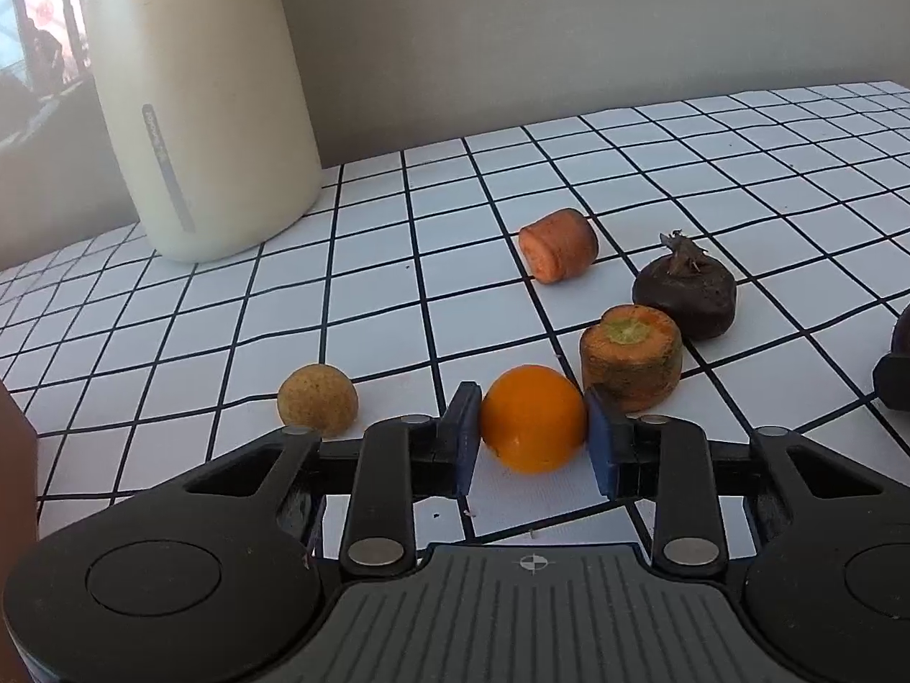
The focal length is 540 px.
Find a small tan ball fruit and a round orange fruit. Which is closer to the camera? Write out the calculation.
Small tan ball fruit: at (317, 398), depth ≈ 16.5 cm
Round orange fruit: at (533, 418), depth ≈ 13.5 cm
Depths: 13.5 < 16.5
Closer to the camera: round orange fruit
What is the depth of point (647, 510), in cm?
14.3
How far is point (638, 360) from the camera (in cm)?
16.5
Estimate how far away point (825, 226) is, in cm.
25.7
